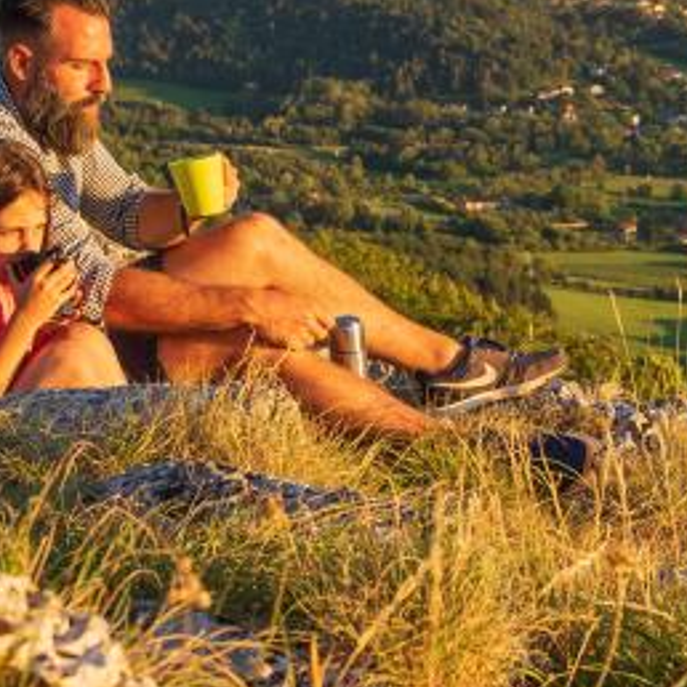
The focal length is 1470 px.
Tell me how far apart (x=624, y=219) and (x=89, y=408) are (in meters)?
44.6

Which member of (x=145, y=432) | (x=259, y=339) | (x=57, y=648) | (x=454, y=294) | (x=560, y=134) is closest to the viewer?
(x=57, y=648)

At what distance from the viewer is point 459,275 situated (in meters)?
27.8

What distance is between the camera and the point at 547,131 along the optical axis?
60.7 meters

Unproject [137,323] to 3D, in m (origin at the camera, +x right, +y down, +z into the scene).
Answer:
(-0.74, -0.07, 5.23)

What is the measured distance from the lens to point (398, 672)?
3043mm

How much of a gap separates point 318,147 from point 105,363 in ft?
173

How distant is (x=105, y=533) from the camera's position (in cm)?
337

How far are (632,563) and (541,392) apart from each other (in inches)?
69.6

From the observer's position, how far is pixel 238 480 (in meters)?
3.75

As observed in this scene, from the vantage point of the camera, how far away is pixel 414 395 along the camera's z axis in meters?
5.78

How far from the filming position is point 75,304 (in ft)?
17.1

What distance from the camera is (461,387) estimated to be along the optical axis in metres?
5.58

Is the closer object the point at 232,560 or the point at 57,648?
the point at 57,648

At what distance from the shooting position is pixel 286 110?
62824 mm

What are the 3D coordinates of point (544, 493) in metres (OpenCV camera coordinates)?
(0.62, 0.46, 4.61)

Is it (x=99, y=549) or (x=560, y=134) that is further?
(x=560, y=134)

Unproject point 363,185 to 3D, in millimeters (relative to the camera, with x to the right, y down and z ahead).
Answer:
(676, -5417, 49809)

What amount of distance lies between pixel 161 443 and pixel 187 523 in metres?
0.77

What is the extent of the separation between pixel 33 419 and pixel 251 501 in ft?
2.95

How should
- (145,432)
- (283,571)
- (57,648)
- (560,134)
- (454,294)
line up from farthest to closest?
(560,134)
(454,294)
(145,432)
(283,571)
(57,648)

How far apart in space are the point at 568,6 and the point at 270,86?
2034 centimetres
